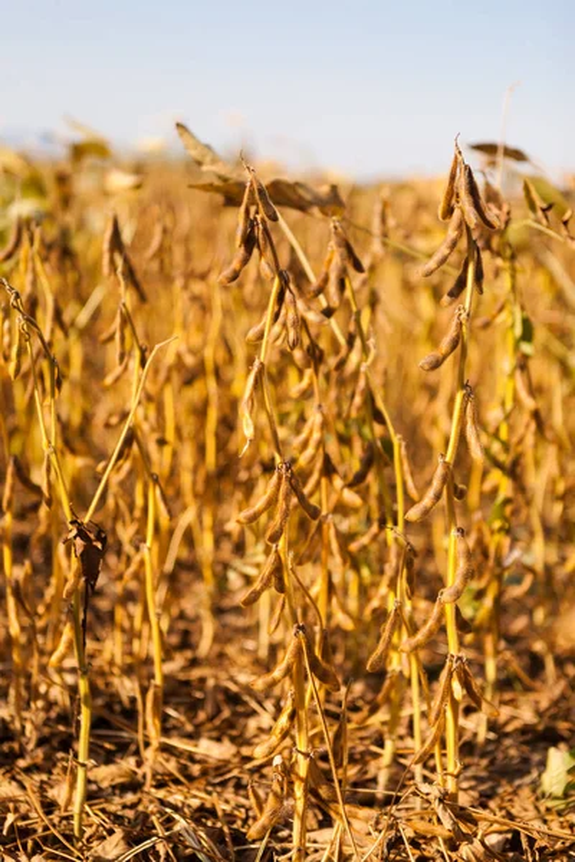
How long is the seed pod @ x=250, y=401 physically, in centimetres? 5.3 cm
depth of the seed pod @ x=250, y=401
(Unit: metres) 0.713 m
